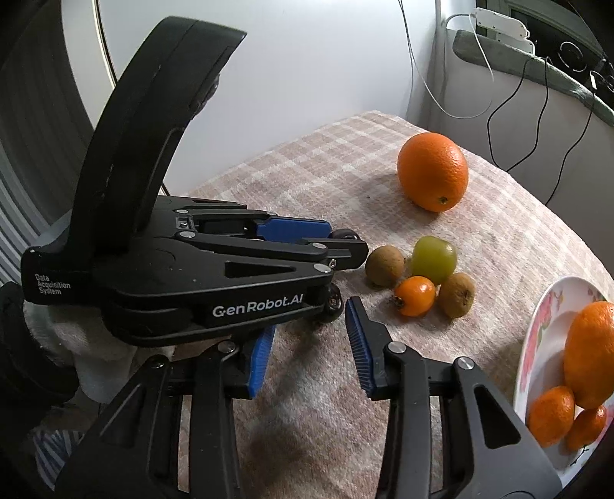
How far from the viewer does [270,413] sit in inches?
4.02

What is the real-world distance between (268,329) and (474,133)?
58.8cm

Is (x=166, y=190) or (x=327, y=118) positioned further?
(x=327, y=118)

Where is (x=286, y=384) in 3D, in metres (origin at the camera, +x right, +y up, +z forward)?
(-0.012, -0.078, 0.113)

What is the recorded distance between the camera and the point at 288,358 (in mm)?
123

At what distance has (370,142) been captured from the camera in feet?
0.895

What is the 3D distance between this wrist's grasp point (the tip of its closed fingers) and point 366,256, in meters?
0.051

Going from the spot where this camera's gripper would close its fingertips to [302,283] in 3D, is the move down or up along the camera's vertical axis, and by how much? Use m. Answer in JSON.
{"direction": "up", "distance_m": 0.023}

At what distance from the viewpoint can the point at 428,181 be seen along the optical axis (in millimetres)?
163

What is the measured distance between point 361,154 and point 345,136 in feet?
0.170

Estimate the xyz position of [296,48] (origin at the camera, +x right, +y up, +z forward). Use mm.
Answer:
(-16, 254, 232)

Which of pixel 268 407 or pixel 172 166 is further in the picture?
pixel 172 166

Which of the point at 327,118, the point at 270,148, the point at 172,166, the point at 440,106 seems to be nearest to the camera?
the point at 172,166

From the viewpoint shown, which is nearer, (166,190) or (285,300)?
(285,300)

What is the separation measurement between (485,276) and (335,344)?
0.123 meters

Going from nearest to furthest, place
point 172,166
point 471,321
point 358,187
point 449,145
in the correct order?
point 471,321 < point 449,145 < point 358,187 < point 172,166

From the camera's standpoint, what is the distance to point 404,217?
187 mm

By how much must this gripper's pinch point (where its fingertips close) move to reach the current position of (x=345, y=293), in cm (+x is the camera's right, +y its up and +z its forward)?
(2.3, 0.4, 1.8)

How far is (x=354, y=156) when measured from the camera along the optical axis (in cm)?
25.3

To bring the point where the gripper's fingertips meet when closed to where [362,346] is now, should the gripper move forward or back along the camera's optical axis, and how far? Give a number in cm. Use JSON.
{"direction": "back", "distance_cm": 4.7}

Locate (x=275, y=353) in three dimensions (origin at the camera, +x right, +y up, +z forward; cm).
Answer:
(-1.9, -6.4, 12.6)

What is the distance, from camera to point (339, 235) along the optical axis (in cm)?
15.9

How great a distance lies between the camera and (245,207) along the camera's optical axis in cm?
15.8

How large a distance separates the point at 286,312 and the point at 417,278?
0.294ft

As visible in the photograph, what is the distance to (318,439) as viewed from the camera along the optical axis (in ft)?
0.297

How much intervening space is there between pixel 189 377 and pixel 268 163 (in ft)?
0.785

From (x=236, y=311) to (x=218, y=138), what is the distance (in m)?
0.260
